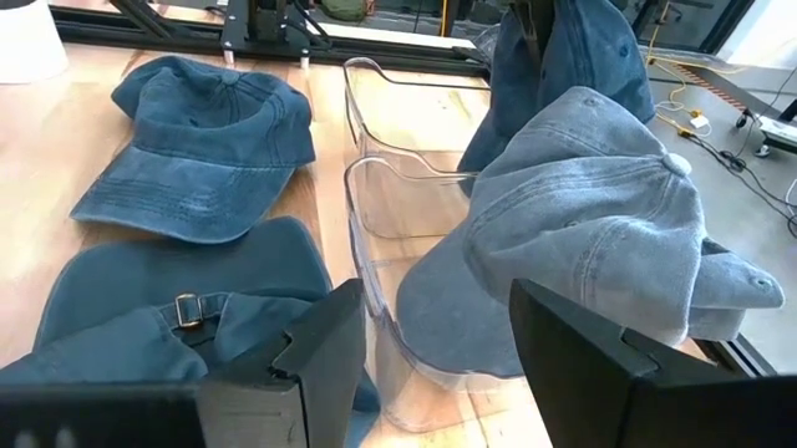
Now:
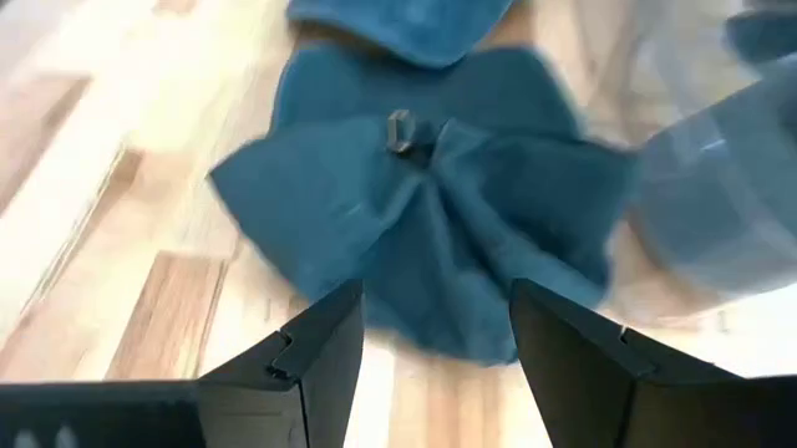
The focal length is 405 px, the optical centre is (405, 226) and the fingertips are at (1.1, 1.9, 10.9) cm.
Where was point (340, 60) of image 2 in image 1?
[126, 252]
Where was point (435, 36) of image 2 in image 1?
[219, 219]
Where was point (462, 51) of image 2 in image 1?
[246, 226]
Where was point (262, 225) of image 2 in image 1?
out of view
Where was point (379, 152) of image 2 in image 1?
[157, 339]
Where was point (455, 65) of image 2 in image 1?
[241, 238]
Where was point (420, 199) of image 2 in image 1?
[193, 373]
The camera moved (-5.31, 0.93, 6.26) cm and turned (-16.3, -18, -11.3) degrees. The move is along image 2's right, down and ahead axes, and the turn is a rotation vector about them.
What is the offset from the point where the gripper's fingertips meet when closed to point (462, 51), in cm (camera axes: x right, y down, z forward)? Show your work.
Same point in image 1: (246, 226)
Lens distortion: small
Corrected for the turn = (246, 226) rotated by (16.3, 18, 11.3) degrees = (391, 93)
Disparity in x = 391 − 462 = -71 px
Pixels from centre = 391 − 405 = -14 px
Depth = (focal length × move right − pixels from centre × move ahead) ÷ disparity = (405 × (-5.31) − (-14) × 6.26) ÷ (-71) = (-2150.55 − (-87.64)) ÷ (-71) = -2062.91 ÷ (-71) = 29.1 cm
Right of the camera = (x − centre x) × depth ÷ focal length = (462 − 405) × 29.1 ÷ 405 = 4.1 cm
Down from the camera = (y − centre y) × depth ÷ focal length = (51 − 226) × 29.1 ÷ 405 = -12.6 cm
From the fingertips = (right, down, depth) − fingertips = (4.1, -12.6, 29.1) − (1.1, 1.9, 10.9) = (3.0, -14.5, 18.2) cm
Would the fingertips close on that exact spot? no
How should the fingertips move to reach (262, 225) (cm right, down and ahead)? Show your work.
Same point in image 1: out of view, so can't triangulate
Estimated depth ≈ 17.2 cm
Right of the camera = (x − centre x) × depth ÷ focal length = (262 − 405) × 17.2 ÷ 405 = -6.1 cm
Down from the camera = (y − centre y) × depth ÷ focal length = (225 − 226) × 17.2 ÷ 405 = 0.0 cm
From the fingertips = (right, down, depth) − fingertips = (-6.1, 0.0, 17.2) − (1.1, 1.9, 10.9) = (-7.2, -1.9, 6.3) cm
Would the fingertips close on that exact spot? no
